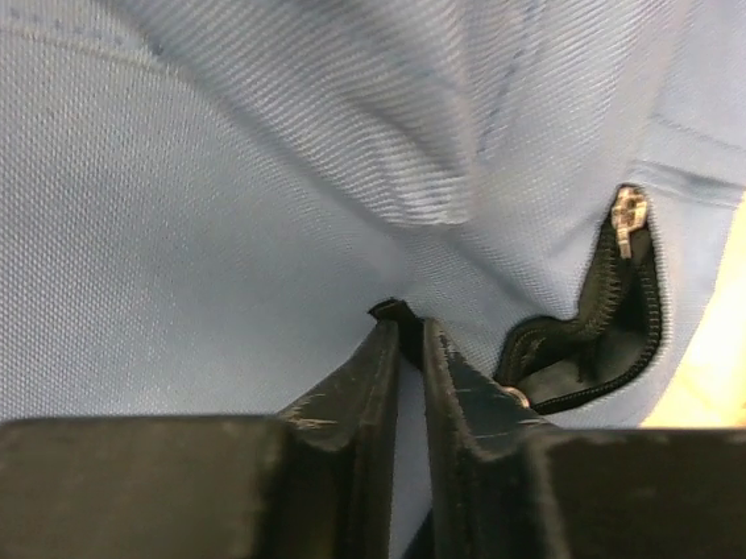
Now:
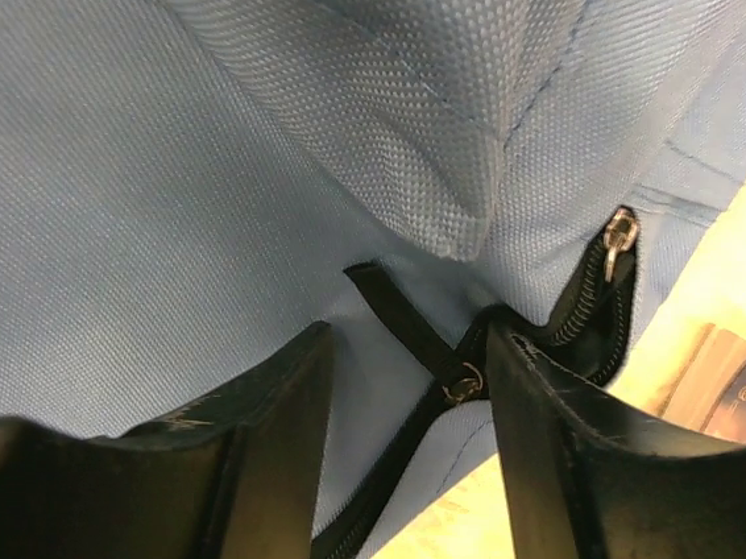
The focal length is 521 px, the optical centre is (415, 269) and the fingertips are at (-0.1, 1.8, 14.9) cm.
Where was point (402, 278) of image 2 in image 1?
[429, 309]
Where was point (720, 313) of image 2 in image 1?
out of view
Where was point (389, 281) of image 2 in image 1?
[412, 314]
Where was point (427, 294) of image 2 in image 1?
[459, 320]
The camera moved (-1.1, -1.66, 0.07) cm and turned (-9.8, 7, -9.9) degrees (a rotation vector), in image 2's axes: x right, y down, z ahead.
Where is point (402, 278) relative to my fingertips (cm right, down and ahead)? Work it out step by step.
In image 1: (429, 309)
Lens distortion: small
With the camera's turn undone = (429, 309) rotated by (9.8, -7, 9.9) degrees = (366, 216)
Disparity in y = 216 - 278 = -62 px
Pixels from centre = 216 - 269 = -53 px
Depth = (focal length · move down - pixels from centre · move ahead) / disparity = (521 · (-1.66) - (-53) · 0.07) / (-62) = (-864.86 - (-3.71)) / (-62) = -861.15 / (-62) = 13.9 cm
Right of the camera = (x - centre x) · depth / focal length = (402 - 415) · 13.9 / 521 = -0.3 cm
Down from the camera = (y - centre y) · depth / focal length = (278 - 269) · 13.9 / 521 = 0.2 cm
Offset = (right, down, depth) - fingertips = (-0.3, 0.2, 13.9) - (-0.1, 1.8, 14.9) = (-0.2, -1.6, -1.0) cm
Between the fingers? maybe
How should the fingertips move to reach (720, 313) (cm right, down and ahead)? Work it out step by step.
In image 1: out of view, so can't triangulate
Estimated depth ≈ 23.8 cm
Right of the camera ≈ 14.1 cm
Down from the camera ≈ 2.0 cm
Offset = (right, down, depth) - fingertips = (14.1, 2.0, 23.8) - (-0.1, 1.8, 14.9) = (14.2, 0.2, 8.9) cm
Between the fingers? no
